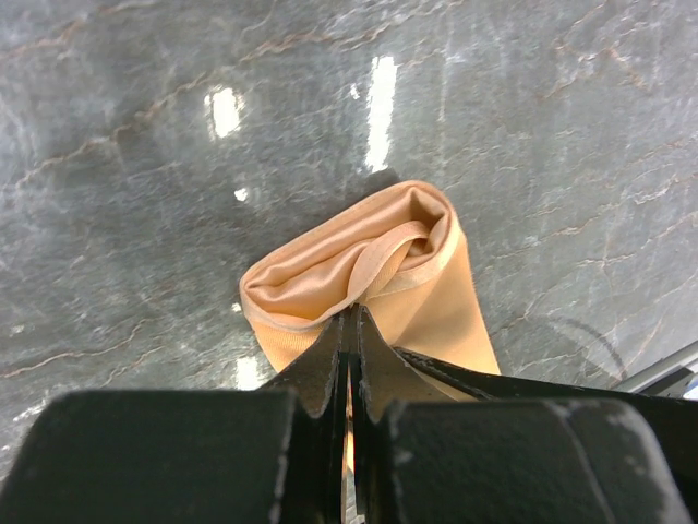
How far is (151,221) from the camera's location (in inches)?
4.74

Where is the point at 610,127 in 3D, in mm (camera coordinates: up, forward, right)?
(69, 213, 128)

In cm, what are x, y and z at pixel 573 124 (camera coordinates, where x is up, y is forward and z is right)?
(6.5, 19.7, 10.1)

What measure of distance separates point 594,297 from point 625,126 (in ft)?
0.375

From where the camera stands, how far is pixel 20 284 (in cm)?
11.0

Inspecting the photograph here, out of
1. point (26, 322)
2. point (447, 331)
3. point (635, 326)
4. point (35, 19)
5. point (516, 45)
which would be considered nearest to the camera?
point (35, 19)

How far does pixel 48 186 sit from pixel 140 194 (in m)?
0.021

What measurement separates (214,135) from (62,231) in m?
0.047

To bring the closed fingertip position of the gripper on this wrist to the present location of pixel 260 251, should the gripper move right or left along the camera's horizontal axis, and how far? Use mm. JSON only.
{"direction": "left", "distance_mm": 30}

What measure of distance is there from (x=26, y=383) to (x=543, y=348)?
26.5 cm

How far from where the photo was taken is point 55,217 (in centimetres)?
10.8

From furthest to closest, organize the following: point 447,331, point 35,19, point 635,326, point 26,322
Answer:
1. point 635,326
2. point 447,331
3. point 26,322
4. point 35,19

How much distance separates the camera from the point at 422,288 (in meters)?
0.165

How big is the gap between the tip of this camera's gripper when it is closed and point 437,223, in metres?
0.046

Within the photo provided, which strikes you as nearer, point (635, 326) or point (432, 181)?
point (432, 181)

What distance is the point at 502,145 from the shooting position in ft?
0.589

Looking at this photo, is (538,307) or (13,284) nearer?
(13,284)

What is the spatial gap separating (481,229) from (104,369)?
0.157 m

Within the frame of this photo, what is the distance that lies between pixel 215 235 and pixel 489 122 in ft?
0.375

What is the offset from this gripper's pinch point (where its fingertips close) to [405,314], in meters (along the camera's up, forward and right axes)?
(-0.002, 0.022, 0.022)

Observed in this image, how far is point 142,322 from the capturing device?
0.430ft

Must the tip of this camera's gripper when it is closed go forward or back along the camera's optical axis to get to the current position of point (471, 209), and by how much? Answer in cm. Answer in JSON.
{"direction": "forward", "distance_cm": 3.6}

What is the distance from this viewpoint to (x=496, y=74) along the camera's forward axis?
16.2 cm

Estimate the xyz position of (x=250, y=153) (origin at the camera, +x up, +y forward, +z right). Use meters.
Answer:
(0.033, 0.127, -0.031)

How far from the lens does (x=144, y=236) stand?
121 mm

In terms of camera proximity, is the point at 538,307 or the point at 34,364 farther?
the point at 538,307

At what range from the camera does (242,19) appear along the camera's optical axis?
111mm
